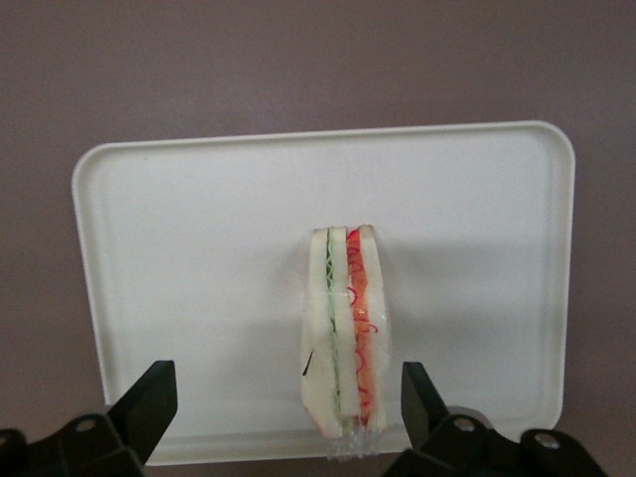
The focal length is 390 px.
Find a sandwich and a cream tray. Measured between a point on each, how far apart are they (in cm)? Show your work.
Sandwich: at (346, 338), depth ≈ 24.4 cm
Cream tray: at (199, 248), depth ≈ 30.5 cm
Gap in the image plane ≈ 12.6 cm
Depth gap = 30.5 − 24.4 = 6.1 cm
Straight-line distance = √(gap in the image plane² + depth gap²) = √(12.6² + 6.1²) = 14.0 cm
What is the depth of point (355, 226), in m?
0.304
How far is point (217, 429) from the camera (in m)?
0.329
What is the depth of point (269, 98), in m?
0.291
